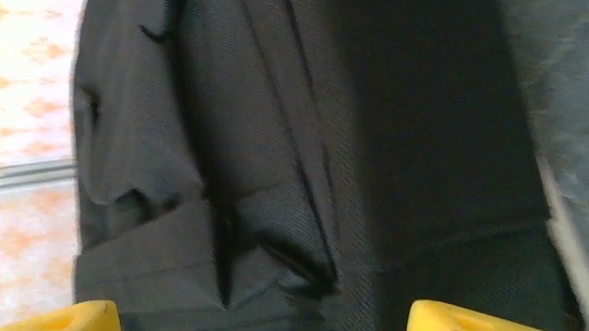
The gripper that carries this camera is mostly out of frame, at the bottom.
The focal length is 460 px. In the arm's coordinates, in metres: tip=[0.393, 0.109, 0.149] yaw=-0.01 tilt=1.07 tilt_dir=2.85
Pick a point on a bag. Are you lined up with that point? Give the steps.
Bag: pixel (325, 33)
Where the gripper would land, going straight down: (543, 229)
Offset right in the picture ≈ -0.036 m
Offset up in the picture ≈ 0.060 m
Picture right, in the arm's axes = (cos(yaw), sin(yaw)) = (cos(-0.01), sin(-0.01)) = (1.000, -0.010)
Picture up, in the arm's axes = (-sin(yaw), cos(yaw)) = (0.010, 1.000)
Move = offset right * picture right + offset up * picture up = -0.036 * (1.000, -0.010) + 0.060 * (0.010, 1.000) = (-0.035, 0.060) m
New position = tip + move = (0.393, 0.109) + (-0.035, 0.060) = (0.358, 0.169) m
Length of the move = sqrt((-0.035)^2 + 0.060^2) = 0.069 m
Lined up (within 0.02 m)? 0.069 >= 0.02, so no
